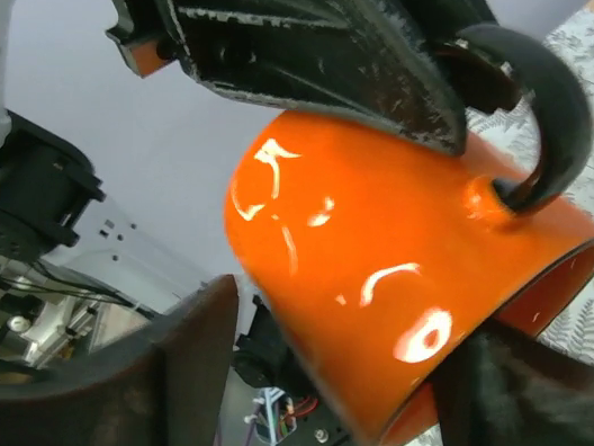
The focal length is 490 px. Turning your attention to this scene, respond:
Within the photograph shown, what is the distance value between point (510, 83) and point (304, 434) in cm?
53.6

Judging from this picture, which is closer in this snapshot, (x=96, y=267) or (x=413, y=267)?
(x=413, y=267)

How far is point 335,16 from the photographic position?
10.5 centimetres

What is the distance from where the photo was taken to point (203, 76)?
0.136 m

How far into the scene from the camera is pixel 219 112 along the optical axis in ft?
2.490

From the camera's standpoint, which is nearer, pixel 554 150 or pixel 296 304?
pixel 554 150

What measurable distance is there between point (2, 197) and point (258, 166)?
32.0cm

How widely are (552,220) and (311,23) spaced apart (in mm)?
70

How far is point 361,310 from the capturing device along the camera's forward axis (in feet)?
0.362

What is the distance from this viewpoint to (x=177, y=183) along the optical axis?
81.7 centimetres

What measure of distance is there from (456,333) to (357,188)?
40mm

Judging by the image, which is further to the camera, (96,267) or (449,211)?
(96,267)

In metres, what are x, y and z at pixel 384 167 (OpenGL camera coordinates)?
(0.021, 0.013, -0.114)

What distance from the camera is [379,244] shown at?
10.9cm

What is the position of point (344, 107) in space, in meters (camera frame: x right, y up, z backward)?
(0.012, 0.028, -0.116)

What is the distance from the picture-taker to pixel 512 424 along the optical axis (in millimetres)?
69

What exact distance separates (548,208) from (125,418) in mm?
93

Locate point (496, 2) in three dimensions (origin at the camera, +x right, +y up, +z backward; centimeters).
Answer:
(29.3, 32.3, -69.1)

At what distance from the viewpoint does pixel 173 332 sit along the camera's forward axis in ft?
0.321

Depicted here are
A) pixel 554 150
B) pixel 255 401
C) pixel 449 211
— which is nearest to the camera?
pixel 554 150

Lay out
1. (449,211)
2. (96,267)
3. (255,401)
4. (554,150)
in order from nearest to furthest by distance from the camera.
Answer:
(554,150) → (449,211) → (96,267) → (255,401)

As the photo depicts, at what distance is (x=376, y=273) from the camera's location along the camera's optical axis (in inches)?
4.29
